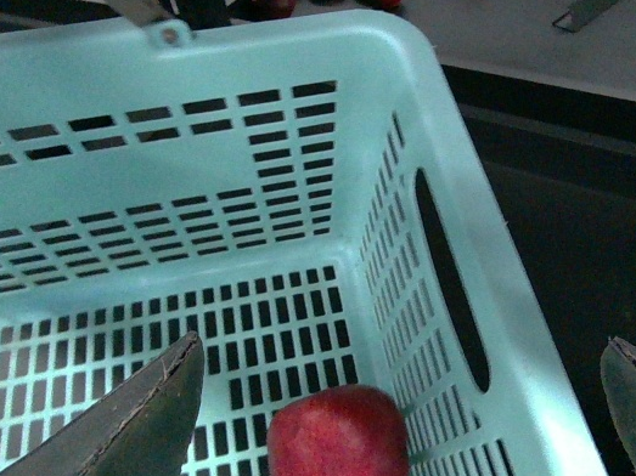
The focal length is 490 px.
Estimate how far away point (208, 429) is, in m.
0.326
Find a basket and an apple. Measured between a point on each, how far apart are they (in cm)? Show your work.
Basket: pixel (266, 187), depth ≈ 32.3 cm
Apple: pixel (336, 442), depth ≈ 25.8 cm
Offset in the image plane ≈ 15.2 cm
Depth offset = 32.3 - 25.8 = 6.5 cm
Total distance = sqrt(offset in the image plane^2 + depth offset^2) = sqrt(15.2^2 + 6.5^2) = 16.5 cm
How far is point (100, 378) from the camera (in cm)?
34.2
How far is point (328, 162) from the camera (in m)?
0.318
